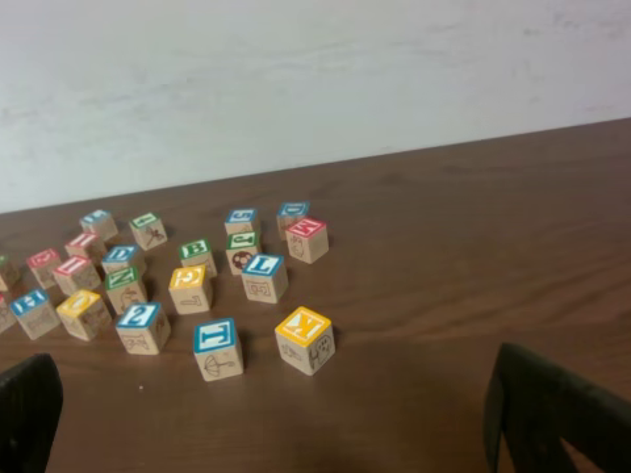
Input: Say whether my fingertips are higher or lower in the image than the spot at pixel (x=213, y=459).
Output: Higher
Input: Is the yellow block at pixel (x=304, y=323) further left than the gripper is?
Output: No
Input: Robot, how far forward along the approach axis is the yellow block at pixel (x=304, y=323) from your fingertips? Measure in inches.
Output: 6.9 inches
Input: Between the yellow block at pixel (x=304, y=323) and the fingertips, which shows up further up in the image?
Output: The yellow block at pixel (x=304, y=323)
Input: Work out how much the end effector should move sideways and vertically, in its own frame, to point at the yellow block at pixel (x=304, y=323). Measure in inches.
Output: Right by 1.0 inches and down by 4.4 inches
